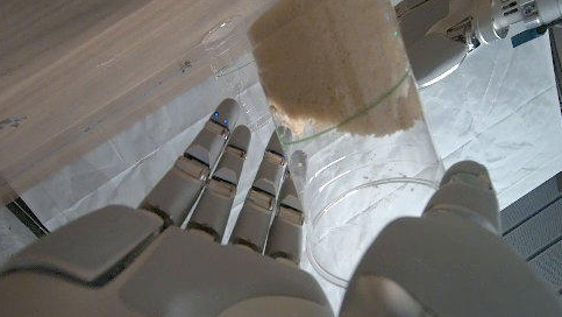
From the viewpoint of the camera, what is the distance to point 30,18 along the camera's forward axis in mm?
126

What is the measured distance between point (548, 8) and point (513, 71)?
2.757 feet

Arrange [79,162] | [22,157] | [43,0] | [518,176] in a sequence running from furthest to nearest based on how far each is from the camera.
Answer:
[518,176]
[79,162]
[22,157]
[43,0]

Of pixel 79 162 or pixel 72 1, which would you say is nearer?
pixel 72 1

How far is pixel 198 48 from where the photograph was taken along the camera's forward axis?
371mm

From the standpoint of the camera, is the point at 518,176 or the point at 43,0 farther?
the point at 518,176

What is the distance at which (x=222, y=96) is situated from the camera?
70.3cm

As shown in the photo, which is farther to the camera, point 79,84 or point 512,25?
point 512,25

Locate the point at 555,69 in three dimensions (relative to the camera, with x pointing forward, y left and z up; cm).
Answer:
(92.9, -86.9, 25.5)

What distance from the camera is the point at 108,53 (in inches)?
8.41

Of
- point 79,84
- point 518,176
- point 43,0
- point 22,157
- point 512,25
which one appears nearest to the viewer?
point 43,0

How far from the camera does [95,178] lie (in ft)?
2.157

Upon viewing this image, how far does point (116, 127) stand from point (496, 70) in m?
1.084

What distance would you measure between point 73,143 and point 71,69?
0.324 meters

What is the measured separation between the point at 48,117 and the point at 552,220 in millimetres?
2262

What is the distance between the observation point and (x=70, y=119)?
30.4cm

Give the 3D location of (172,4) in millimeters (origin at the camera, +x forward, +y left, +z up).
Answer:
(208, 86, 111)

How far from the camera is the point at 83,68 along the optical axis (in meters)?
0.208

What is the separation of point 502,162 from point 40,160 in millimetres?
1261

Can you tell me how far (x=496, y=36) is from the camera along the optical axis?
26.6 cm

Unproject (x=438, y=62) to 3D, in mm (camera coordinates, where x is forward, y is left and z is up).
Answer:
(262, -144, 81)

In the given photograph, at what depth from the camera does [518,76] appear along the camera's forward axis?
2.954ft

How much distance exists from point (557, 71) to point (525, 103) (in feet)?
0.437
